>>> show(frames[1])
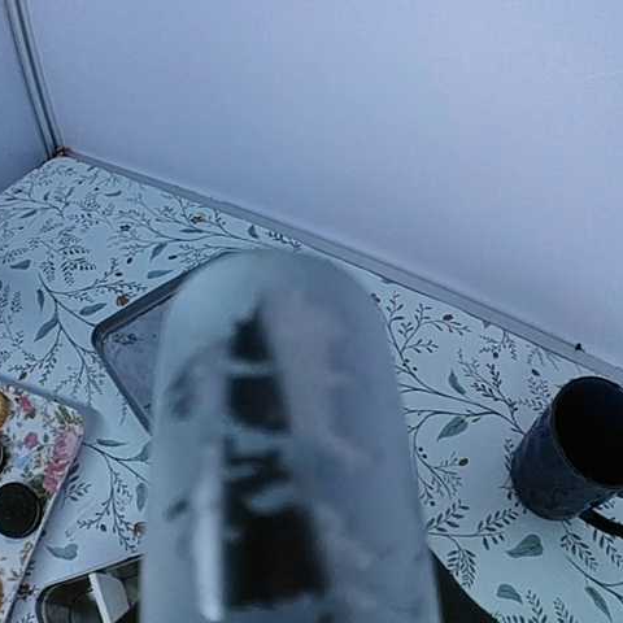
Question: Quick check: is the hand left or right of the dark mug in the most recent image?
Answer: left

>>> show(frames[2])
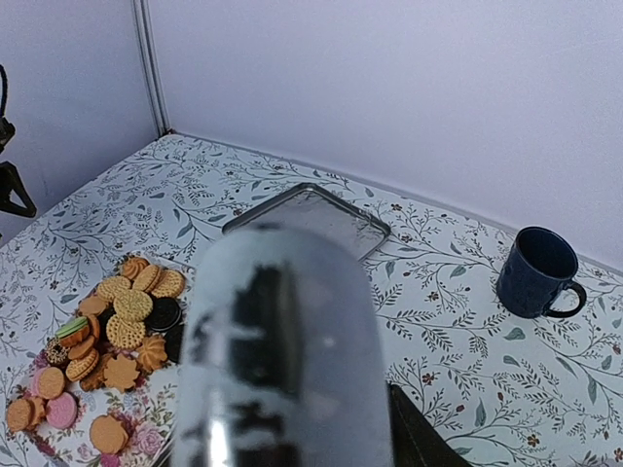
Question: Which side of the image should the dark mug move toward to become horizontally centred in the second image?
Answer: left

